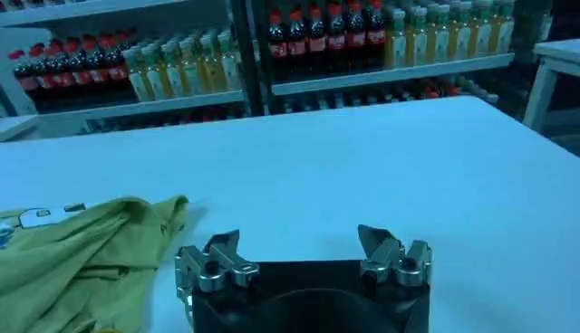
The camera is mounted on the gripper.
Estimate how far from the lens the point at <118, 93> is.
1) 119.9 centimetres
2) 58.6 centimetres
1)
